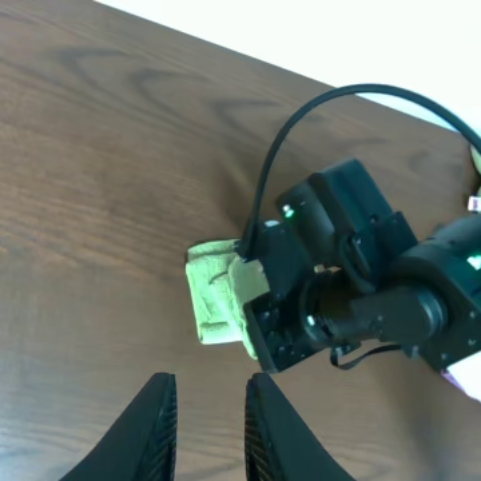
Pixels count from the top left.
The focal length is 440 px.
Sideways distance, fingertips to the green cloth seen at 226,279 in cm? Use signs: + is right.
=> 2.1
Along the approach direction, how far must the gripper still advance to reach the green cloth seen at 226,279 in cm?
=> 35.1
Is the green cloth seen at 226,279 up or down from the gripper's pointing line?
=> down
